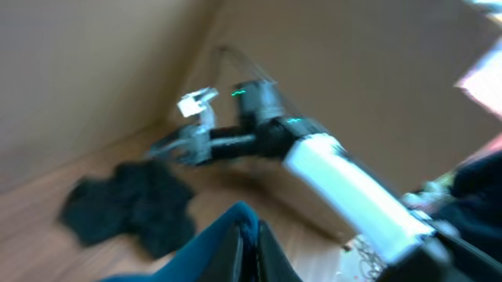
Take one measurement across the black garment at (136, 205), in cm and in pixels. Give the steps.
Physical span ≈ 26.8 cm
Endpoints: (70, 194), (186, 215)
Span in the image = √((186 − 70)² + (215 − 194)²) = 118 px
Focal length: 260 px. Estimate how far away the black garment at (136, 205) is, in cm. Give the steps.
Distance = focal length × physical span / span in the image = 260 × 26.8 / 118 = 59.1 cm
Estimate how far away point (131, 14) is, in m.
0.53
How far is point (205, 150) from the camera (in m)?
0.41
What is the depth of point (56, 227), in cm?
53.1
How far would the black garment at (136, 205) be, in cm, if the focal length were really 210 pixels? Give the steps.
Distance = focal length × physical span / span in the image = 210 × 26.8 / 118 = 47.7 cm
